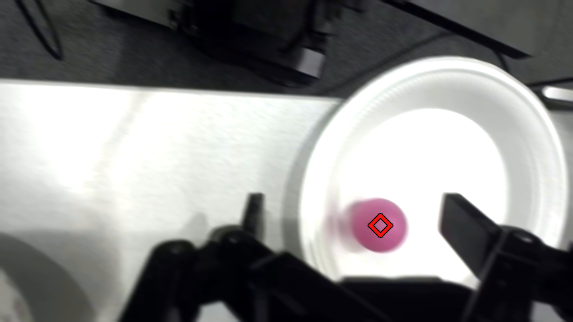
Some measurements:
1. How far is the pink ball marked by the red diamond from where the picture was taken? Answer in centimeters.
Approx. 22.3 centimeters
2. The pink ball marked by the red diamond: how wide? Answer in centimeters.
Approx. 3.9 centimeters
